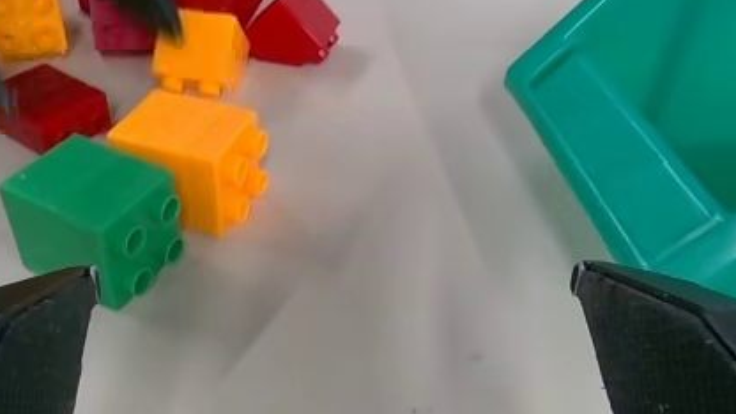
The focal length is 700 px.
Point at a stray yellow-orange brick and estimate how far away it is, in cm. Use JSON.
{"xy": [213, 145], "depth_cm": 21.3}
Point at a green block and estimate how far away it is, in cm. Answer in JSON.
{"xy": [91, 204], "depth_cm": 18.8}
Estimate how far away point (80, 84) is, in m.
0.26
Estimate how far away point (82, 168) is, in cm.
19.9
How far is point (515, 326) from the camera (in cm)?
19.8
